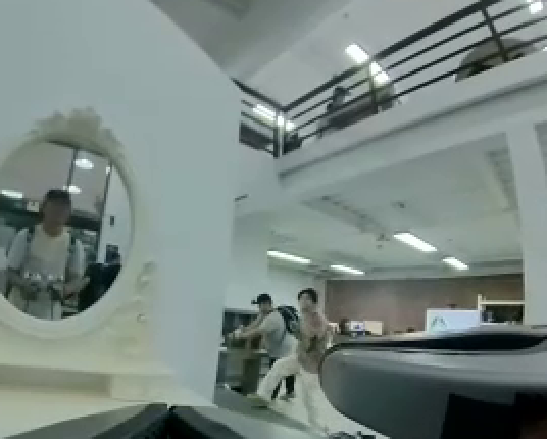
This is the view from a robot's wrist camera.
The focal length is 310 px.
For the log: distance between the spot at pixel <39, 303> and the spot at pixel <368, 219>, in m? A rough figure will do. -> 4.5 metres.
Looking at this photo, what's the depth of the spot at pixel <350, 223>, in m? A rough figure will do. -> 4.4 metres.
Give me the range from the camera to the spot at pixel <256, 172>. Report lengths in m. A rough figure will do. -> 3.5 metres.
